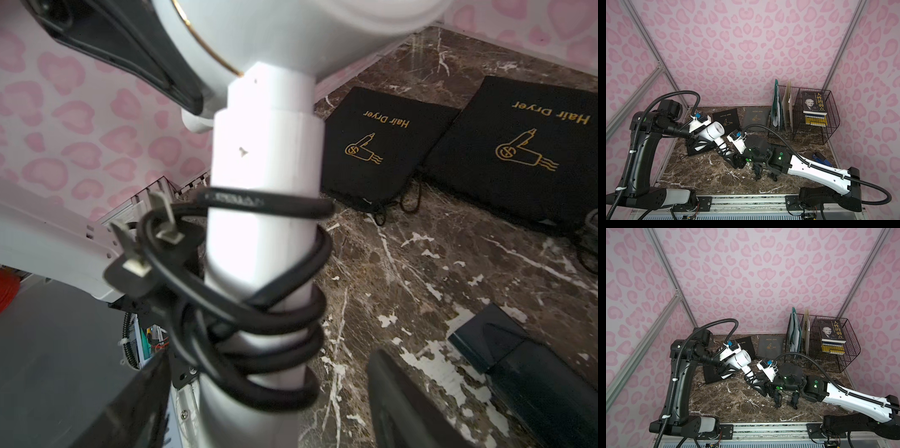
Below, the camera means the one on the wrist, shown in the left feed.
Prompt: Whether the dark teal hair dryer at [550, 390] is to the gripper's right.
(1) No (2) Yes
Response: 2

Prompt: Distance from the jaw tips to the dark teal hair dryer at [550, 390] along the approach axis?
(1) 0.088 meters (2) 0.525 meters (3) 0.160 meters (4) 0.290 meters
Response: 1

